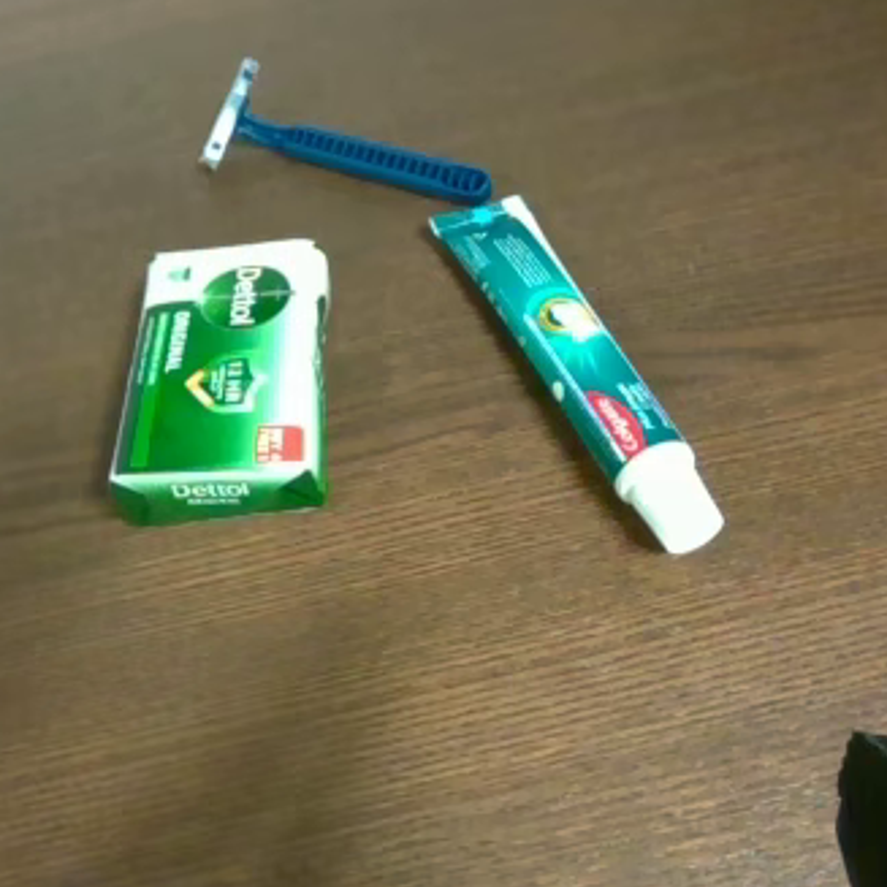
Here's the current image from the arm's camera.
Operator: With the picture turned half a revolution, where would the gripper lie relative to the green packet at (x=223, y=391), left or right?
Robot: left
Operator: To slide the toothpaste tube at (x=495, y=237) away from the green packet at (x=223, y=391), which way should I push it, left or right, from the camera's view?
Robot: right
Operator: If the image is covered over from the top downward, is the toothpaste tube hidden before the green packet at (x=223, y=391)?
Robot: yes
